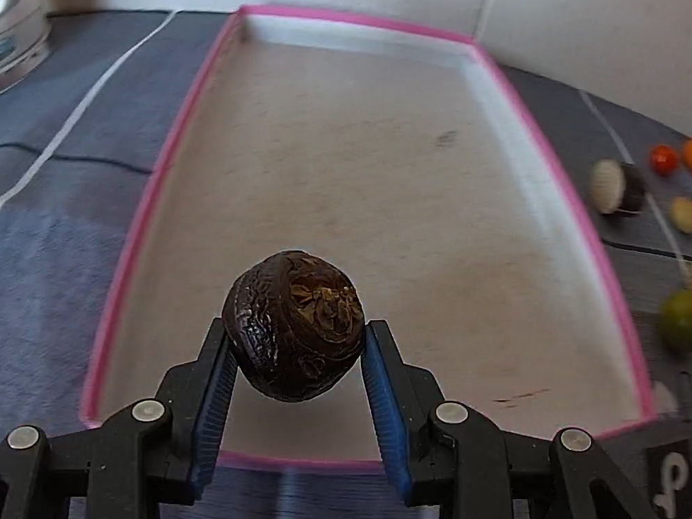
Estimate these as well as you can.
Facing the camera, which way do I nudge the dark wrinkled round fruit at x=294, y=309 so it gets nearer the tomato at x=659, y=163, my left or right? left
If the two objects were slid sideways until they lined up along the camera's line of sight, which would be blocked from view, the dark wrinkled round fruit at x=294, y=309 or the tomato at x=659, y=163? the tomato
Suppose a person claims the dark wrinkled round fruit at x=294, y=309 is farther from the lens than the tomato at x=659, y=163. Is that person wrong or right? wrong
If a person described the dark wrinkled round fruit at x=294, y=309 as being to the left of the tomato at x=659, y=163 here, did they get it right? yes
